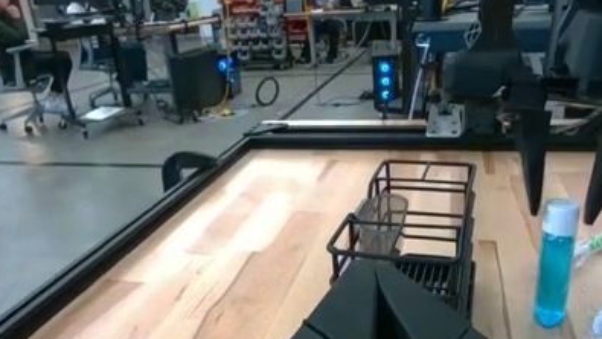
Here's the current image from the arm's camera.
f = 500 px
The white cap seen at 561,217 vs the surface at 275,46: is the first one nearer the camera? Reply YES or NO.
YES
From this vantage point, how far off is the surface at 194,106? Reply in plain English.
The distance from the camera to the surface at 194,106 is 157.2 inches.
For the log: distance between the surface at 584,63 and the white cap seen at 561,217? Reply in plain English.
distance from the surface at 584,63 to the white cap seen at 561,217 is roughly 4.6 inches
